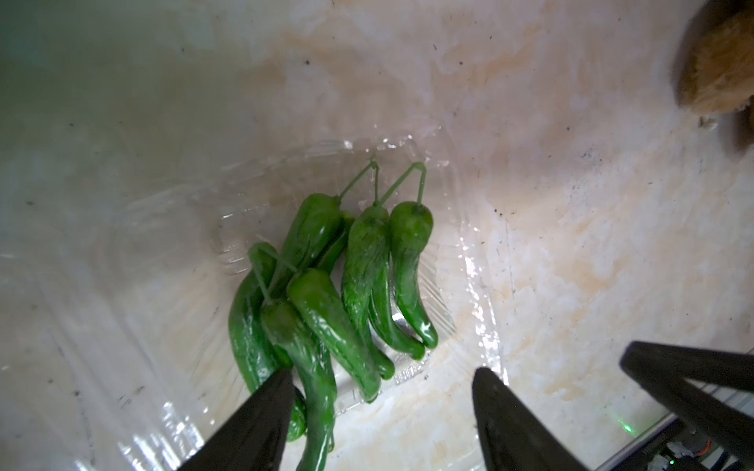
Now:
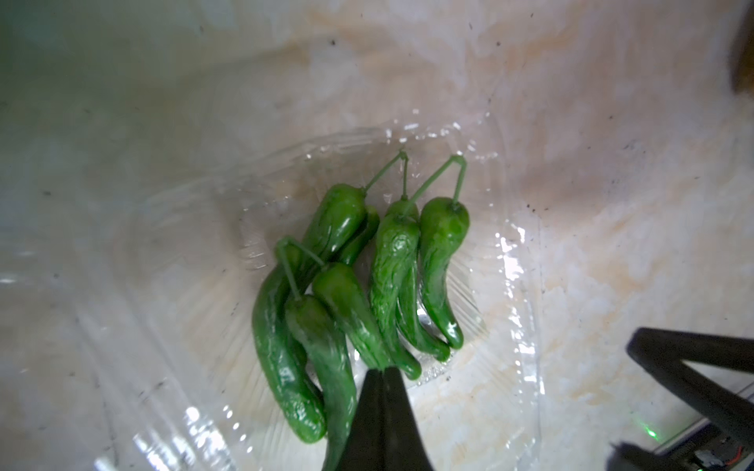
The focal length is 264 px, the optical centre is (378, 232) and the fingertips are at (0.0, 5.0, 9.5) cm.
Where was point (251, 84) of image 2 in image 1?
[229, 100]
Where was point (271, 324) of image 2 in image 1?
[248, 326]
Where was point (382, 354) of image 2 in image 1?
[355, 357]
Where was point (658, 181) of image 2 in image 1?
[615, 187]
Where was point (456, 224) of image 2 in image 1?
[421, 224]
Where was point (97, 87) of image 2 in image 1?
[81, 103]
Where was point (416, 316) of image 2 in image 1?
[390, 316]
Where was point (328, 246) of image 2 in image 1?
[308, 252]
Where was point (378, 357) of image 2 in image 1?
[351, 360]
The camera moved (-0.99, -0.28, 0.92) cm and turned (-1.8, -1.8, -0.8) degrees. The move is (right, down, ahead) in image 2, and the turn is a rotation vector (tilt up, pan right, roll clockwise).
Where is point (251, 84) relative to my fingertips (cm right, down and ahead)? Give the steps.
In image 1: (229, 100)
Lens distortion: small
With the camera's turn undone = (229, 100) rotated by (1.8, 1.8, 0.8) degrees = (239, 90)
Parallax in x = 239 − 251 = -12 px
Pixels from centre = 239 − 378 = -139 px
Depth = (focal length × move right − pixels from centre × move ahead) / parallax = (264 × (-0.99) − (-139) × 0.92) / (-12) = (-261.36 − (-127.88)) / (-12) = -133.48 / (-12) = 11.1 cm
Right of the camera ≈ -5.4 cm
Down from the camera ≈ -5.9 cm
From the fingertips = (right, down, depth) − fingertips = (-5.4, -5.9, 11.1) − (0.0, 5.0, 9.5) = (-5.4, -10.9, 1.6) cm
Between the fingers? no
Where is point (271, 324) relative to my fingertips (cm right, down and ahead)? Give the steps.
In image 1: (248, 326)
Lens distortion: small
With the camera's turn undone = (248, 326) rotated by (1.8, 1.8, 0.8) degrees = (258, 314)
Parallax in x = 258 − 271 = -13 px
Pixels from centre = 258 − 378 = -120 px
Depth = (focal length × move right − pixels from centre × move ahead) / parallax = (264 × (-0.99) − (-120) × 0.92) / (-13) = (-261.36 − (-110.4)) / (-13) = -150.96 / (-13) = 11.6 cm
Right of the camera ≈ -4.7 cm
Down from the camera ≈ 3.8 cm
From the fingertips = (right, down, depth) − fingertips = (-4.7, 3.8, 11.6) − (0.0, 5.0, 9.5) = (-4.7, -1.2, 2.1) cm
Between the fingers? no
